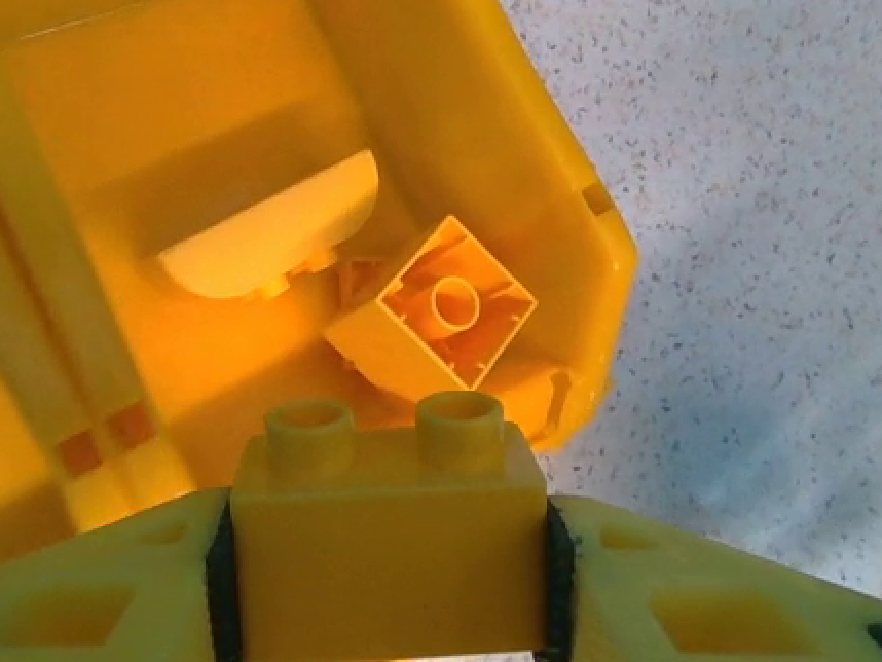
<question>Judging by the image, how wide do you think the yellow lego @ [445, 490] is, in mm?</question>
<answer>32 mm wide.</answer>
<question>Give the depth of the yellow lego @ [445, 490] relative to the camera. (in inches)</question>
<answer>I'd say 3.3 in.</answer>
